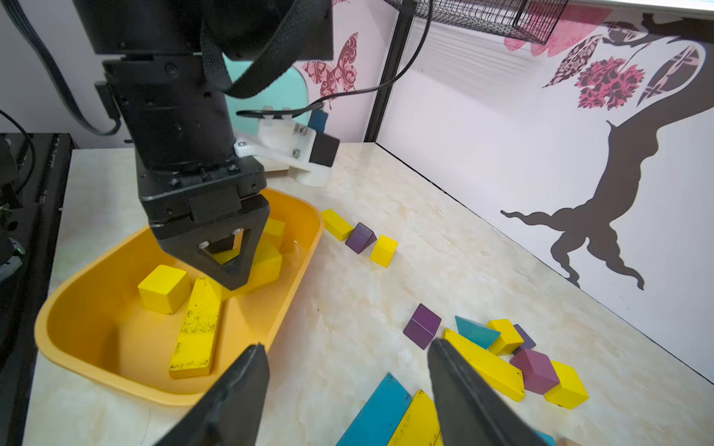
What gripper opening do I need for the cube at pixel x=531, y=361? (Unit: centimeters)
Something like 3.7 cm.
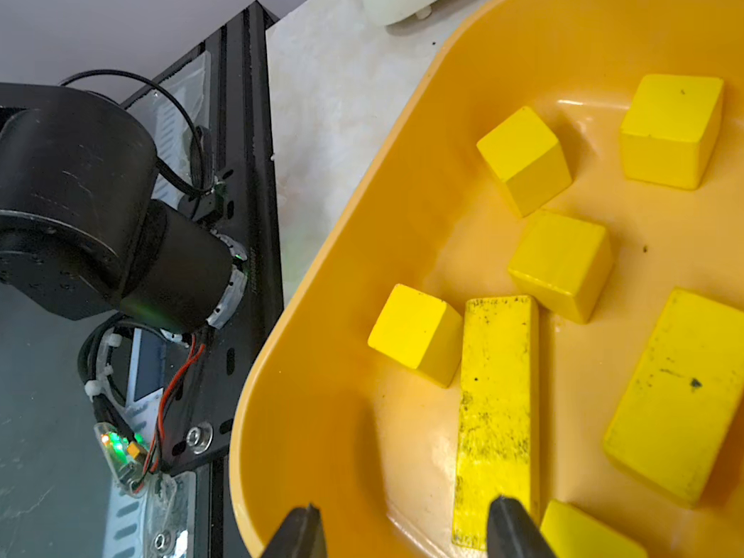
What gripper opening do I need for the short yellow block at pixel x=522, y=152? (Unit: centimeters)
Something like 2.9 cm.
